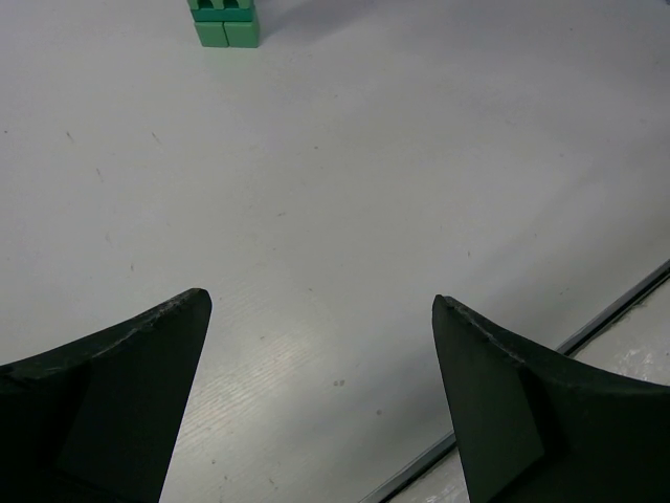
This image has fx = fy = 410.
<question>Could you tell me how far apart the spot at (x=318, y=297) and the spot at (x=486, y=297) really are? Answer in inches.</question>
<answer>5.9 inches</answer>
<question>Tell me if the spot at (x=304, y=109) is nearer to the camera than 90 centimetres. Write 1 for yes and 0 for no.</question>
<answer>1</answer>
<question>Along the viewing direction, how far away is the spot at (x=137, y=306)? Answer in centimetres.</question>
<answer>35.9 centimetres</answer>
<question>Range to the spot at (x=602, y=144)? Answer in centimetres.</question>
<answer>41.3 centimetres</answer>
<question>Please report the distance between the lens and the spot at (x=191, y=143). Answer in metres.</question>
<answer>0.405 metres</answer>
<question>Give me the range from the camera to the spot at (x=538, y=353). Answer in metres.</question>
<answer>0.090 metres</answer>
